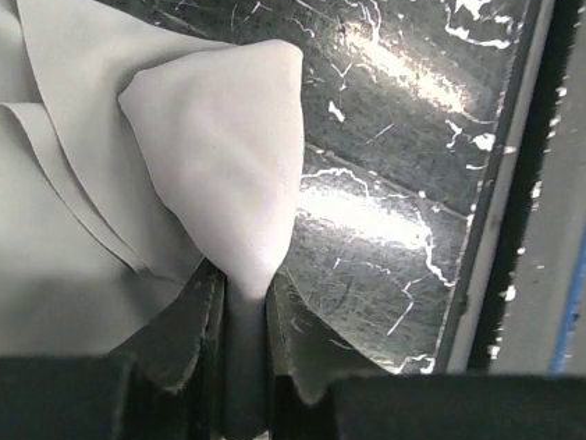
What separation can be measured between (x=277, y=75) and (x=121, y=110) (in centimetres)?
4.0

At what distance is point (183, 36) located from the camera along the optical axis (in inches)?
5.41

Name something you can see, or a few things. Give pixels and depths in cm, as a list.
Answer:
- underwear (88,216): 12.3 cm

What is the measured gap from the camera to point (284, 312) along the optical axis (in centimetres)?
10.5

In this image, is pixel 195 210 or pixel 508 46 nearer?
pixel 195 210

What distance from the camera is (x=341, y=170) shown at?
0.598 feet

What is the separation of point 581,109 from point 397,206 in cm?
13.9

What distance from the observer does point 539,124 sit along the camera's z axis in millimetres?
268

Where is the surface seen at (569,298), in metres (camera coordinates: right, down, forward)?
(0.146, 0.041, 0.296)

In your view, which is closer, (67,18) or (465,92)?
(67,18)

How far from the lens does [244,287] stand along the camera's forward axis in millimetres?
120

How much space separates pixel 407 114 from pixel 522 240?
103 mm

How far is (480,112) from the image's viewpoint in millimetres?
228

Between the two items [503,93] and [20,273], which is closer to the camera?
[20,273]

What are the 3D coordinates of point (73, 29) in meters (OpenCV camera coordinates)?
(-0.049, -0.043, 0.117)

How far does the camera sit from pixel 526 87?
0.252 m

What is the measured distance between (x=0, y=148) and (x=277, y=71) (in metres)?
0.067

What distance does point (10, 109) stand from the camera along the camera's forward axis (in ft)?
0.360
